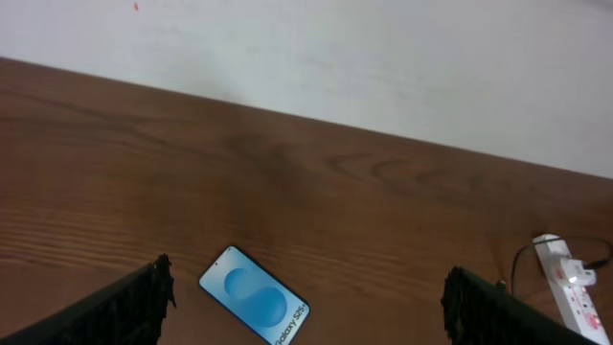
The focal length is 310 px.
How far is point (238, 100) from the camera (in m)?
0.626
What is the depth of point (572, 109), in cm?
63.0
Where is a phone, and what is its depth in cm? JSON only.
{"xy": [252, 293], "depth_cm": 45.3}
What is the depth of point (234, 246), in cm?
48.7
